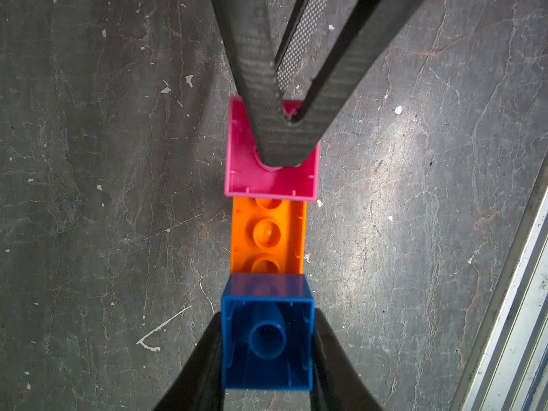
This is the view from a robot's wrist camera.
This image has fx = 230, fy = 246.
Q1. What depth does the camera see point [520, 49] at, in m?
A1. 0.220 metres

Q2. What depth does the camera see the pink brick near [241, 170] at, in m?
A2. 0.087 metres

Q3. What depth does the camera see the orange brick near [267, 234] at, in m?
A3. 0.101 metres

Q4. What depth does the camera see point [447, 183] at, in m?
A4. 0.230 metres

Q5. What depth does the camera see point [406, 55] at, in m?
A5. 0.217 metres

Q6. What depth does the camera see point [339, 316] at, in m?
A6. 0.241 metres

